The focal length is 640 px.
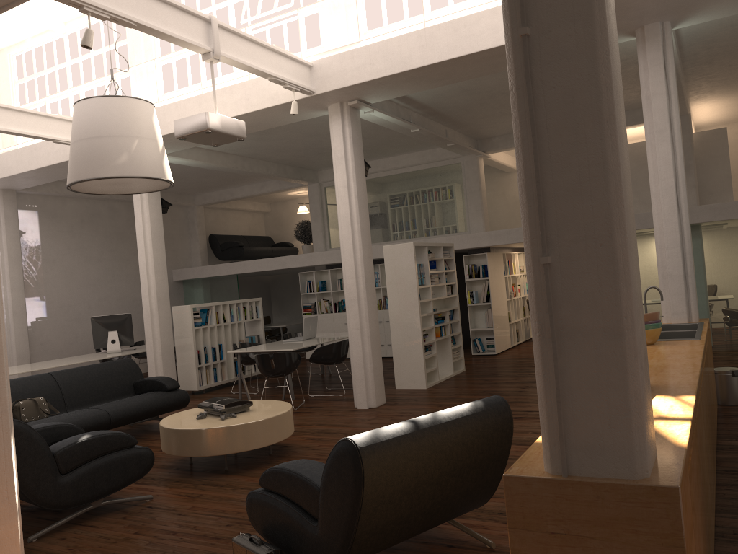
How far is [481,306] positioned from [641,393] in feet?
44.3

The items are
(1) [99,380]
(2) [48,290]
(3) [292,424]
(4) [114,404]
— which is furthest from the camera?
(2) [48,290]

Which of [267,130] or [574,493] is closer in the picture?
[574,493]

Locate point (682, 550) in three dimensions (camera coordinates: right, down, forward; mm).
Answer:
(1180, 1028, 2407)

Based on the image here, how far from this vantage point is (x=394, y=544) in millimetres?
4240

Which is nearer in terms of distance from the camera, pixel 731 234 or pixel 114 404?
pixel 114 404

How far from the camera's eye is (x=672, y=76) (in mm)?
8108

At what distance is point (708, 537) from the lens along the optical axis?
12.6 feet

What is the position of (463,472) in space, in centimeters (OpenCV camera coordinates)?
(64, 132, 432)

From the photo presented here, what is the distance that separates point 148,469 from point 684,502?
5439 mm

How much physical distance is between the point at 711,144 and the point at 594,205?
13447 mm

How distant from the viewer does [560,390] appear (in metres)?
2.62

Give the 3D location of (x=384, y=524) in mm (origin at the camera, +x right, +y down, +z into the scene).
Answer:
(96, 1530, 3951)

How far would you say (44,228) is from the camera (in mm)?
16275

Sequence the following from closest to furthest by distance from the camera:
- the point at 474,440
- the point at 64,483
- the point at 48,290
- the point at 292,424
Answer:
the point at 474,440, the point at 64,483, the point at 292,424, the point at 48,290

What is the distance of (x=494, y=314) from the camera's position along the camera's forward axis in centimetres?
1556

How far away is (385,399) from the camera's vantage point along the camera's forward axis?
1067cm

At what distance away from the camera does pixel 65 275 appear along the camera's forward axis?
1670 centimetres

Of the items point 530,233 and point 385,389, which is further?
point 385,389

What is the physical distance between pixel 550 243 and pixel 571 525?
1.15m

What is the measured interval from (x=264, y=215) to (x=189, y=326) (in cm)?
1131

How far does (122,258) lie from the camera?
60.2 ft

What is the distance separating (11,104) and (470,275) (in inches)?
463
